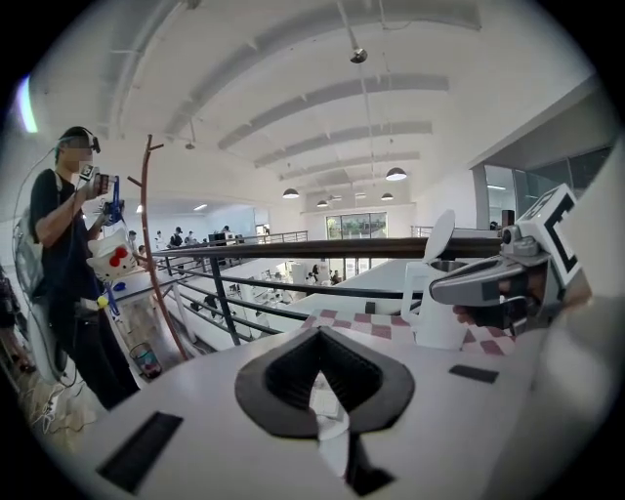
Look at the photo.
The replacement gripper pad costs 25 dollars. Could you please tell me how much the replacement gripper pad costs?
25 dollars

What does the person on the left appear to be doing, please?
Handling items by a coat rack

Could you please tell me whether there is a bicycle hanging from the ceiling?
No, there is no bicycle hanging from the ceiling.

Which is nearer to the camera, would you say: the spot seen at column 437, row 312 or the spot at pixel column 336, row 229? Reply in plain English.
Looks like the spot seen at column 437, row 312.

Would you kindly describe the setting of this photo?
It is a large, bright indoor space with a high white ceiling, seen from an upper level.

